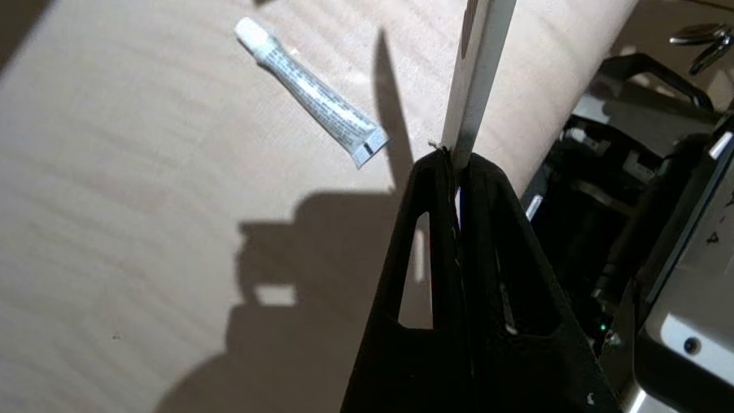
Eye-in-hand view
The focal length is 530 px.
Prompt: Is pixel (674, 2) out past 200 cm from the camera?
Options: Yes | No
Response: No

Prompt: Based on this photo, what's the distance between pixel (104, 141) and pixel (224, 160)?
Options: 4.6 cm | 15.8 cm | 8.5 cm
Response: 4.6 cm

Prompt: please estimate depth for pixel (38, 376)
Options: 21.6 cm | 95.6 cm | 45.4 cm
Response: 21.6 cm

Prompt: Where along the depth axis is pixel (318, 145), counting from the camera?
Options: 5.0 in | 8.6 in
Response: 8.6 in

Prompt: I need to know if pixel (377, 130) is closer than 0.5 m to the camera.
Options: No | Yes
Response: Yes

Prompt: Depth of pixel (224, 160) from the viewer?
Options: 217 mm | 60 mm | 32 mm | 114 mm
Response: 217 mm

